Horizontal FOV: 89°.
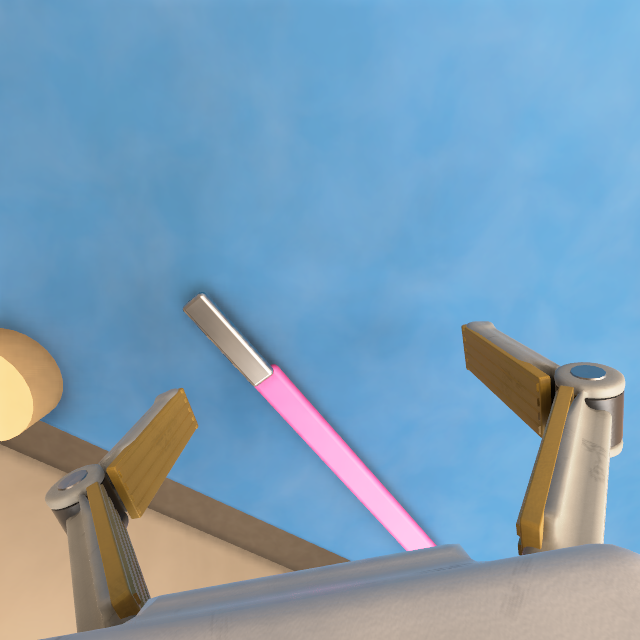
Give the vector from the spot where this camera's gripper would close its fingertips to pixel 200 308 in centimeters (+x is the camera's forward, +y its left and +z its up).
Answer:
(2.9, 7.5, 3.7)

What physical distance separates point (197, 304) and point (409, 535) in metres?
0.241

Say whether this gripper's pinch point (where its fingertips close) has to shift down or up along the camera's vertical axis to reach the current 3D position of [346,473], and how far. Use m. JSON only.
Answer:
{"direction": "down", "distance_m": 0.084}

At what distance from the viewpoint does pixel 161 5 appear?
0.164 m

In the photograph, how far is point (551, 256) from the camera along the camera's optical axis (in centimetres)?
20.3

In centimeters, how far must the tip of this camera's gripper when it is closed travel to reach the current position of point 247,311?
7.4

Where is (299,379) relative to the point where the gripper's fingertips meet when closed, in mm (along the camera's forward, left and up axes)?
(57, 16, -12)

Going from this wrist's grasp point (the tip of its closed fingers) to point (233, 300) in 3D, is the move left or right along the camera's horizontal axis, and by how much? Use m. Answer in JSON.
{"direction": "left", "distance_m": 0.057}

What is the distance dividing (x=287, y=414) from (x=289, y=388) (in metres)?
0.020

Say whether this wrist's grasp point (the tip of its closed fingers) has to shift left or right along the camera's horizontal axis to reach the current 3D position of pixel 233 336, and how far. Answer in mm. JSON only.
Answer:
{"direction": "left", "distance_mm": 56}

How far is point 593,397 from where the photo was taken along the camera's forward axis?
9.5 centimetres

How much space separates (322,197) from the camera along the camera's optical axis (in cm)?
19.2

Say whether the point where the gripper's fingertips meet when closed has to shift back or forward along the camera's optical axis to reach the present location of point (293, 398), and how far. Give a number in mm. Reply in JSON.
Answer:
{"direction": "forward", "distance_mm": 53}

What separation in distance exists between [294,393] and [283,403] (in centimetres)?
1.1

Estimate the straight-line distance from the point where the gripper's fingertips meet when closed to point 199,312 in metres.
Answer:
0.088

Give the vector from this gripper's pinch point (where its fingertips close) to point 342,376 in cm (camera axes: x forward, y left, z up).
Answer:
(5.7, -1.4, -1.0)

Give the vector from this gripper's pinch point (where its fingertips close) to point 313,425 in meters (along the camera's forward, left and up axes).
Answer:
(0.059, 0.006, -0.044)

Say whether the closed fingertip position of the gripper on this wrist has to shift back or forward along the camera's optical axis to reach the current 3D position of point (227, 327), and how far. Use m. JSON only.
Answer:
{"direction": "forward", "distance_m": 0.033}

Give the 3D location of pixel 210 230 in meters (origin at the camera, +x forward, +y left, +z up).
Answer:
(0.197, 0.066, 0.054)

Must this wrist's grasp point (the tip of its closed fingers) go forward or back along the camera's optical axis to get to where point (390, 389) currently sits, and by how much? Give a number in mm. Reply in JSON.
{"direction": "forward", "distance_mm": 60}
